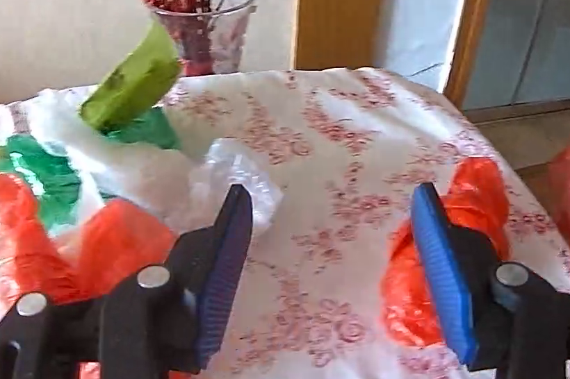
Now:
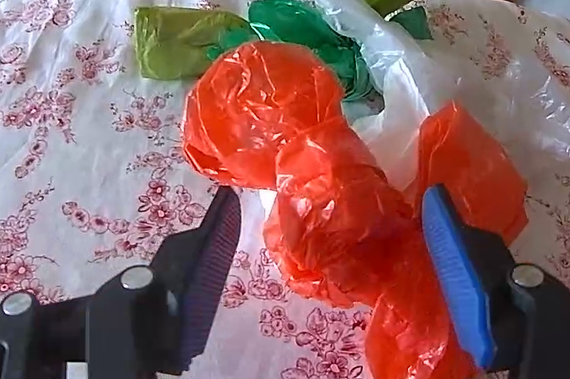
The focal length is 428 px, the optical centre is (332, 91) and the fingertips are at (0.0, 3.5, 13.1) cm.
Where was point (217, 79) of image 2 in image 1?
out of view
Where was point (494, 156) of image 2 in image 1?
[158, 237]
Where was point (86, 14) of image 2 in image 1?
out of view
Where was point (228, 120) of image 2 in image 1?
out of view
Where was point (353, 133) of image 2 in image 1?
[38, 232]
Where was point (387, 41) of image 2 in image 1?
[78, 158]
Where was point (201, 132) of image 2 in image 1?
out of view
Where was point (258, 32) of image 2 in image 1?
[15, 160]
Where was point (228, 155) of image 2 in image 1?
out of view
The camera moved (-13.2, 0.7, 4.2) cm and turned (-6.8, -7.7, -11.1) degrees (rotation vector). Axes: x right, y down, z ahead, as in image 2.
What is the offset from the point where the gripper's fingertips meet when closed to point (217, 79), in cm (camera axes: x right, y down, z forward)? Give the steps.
Same point in image 1: out of view, so can't triangulate
Depth ≈ 14.3 cm
Right of the camera = (x − centre x) × depth ÷ focal length = (217 − 332) × 14.3 ÷ 428 = -3.8 cm
Down from the camera = (y − centre y) × depth ÷ focal length = (79 − 91) × 14.3 ÷ 428 = -0.4 cm
From the fingertips = (right, down, depth) − fingertips = (-3.8, -0.4, 14.3) − (0.0, 3.5, 13.1) = (-3.8, -3.9, 1.2) cm
Between the fingers? no
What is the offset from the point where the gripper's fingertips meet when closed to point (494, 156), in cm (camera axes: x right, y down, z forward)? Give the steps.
Same point in image 1: (158, 237)
Lens distortion: too large to triangulate
Depth ≈ 15.6 cm
Right of the camera ≈ 6.3 cm
Down from the camera ≈ 2.5 cm
From the fingertips = (right, down, depth) − fingertips = (6.3, 2.5, 15.6) − (0.0, 3.5, 13.1) = (6.3, -1.0, 2.5) cm
Between the fingers? no
